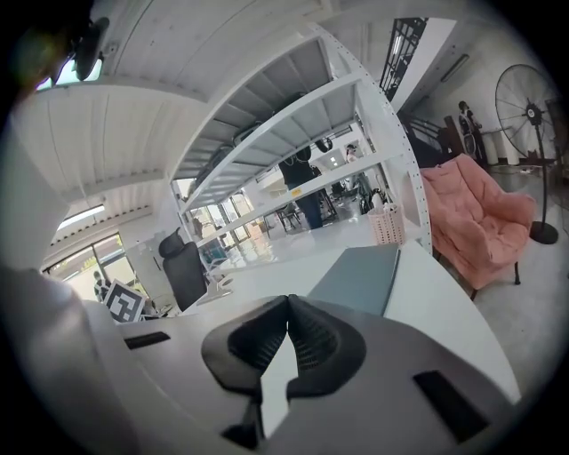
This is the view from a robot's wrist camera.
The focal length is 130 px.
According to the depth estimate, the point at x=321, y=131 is 100.4 cm from the camera.
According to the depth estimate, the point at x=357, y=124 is 90.8 cm from the camera.
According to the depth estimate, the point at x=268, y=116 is 112.8 cm from the camera.
